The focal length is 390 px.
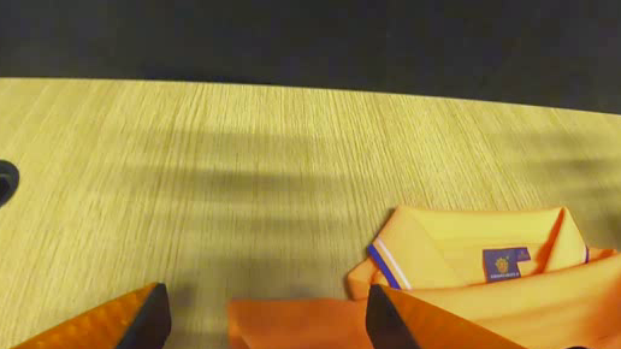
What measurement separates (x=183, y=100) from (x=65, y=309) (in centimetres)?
22.3

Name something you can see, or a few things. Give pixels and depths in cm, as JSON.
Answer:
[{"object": "table", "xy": [126, 172], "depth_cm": 26.7}]

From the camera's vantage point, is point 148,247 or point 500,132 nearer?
point 148,247

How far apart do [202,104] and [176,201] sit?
115 mm

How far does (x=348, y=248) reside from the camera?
9.75 inches

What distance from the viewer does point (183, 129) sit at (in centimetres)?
30.3

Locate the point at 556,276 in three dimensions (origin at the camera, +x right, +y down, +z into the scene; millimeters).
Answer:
(177, 87, 227)

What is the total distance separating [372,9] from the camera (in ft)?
0.89

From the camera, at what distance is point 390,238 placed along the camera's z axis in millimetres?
248

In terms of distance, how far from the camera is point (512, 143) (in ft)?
1.09

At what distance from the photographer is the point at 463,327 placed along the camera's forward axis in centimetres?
11.2

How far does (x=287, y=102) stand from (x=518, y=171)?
0.22m

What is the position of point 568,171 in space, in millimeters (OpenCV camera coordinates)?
(254, 5, 317)

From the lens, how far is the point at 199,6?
0.26 meters

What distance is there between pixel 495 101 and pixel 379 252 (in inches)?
9.70

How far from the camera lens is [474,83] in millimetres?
347

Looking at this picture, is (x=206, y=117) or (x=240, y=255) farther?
(x=206, y=117)

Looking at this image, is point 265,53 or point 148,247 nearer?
point 148,247
